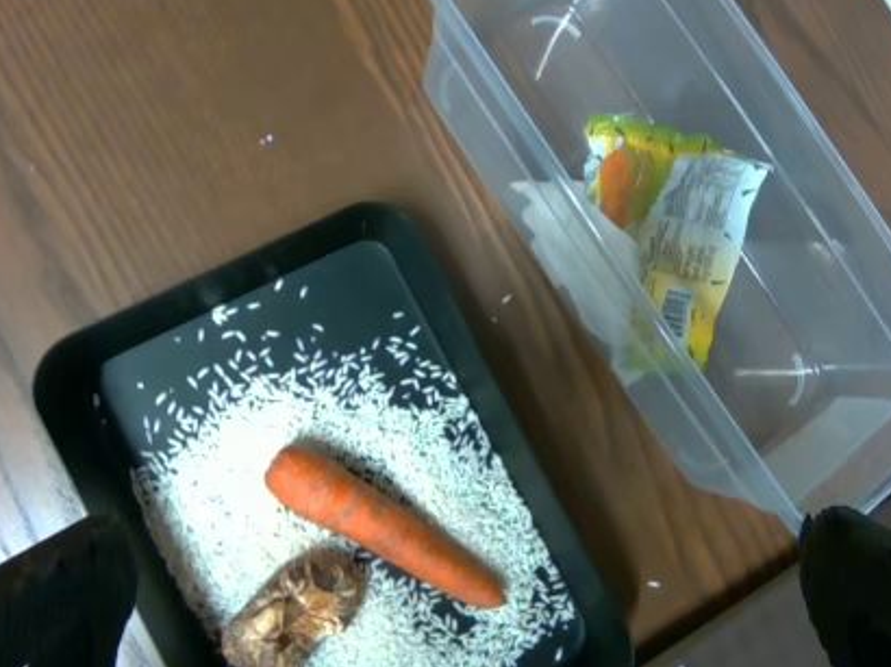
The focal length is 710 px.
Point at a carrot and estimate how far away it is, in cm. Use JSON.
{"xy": [314, 483], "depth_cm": 33.2}
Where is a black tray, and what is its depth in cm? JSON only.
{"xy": [101, 459], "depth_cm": 33.3}
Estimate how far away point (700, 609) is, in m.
0.40
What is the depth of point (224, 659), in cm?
33.6
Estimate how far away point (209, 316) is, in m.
0.36
